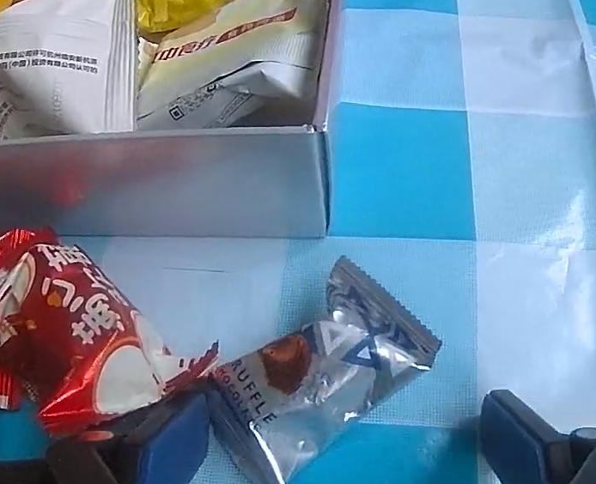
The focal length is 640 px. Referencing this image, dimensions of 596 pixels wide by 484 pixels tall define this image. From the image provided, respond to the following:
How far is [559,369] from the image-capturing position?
0.526 feet

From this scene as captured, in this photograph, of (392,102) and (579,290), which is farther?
(392,102)

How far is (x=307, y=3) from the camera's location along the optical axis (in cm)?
19.7

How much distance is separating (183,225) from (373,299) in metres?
0.07

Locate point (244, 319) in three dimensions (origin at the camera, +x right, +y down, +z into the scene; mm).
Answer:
(-15, 21, 177)

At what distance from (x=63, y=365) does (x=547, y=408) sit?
0.12m

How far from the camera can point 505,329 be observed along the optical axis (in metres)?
0.17

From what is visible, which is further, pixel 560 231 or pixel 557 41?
pixel 557 41

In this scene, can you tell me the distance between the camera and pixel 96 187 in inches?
6.82

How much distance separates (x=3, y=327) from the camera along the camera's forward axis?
0.501ft

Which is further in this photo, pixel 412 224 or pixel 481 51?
pixel 481 51

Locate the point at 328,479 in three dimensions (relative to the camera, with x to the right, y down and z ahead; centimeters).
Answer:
(0.7, 5.8, 15.0)

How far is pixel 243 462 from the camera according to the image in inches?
5.84

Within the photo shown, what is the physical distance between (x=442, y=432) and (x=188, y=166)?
0.09 meters

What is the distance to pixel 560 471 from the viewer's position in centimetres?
9.4

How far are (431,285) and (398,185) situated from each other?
3.7cm

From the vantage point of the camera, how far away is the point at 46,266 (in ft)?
0.50

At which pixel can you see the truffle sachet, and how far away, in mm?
(323, 378), 138 mm
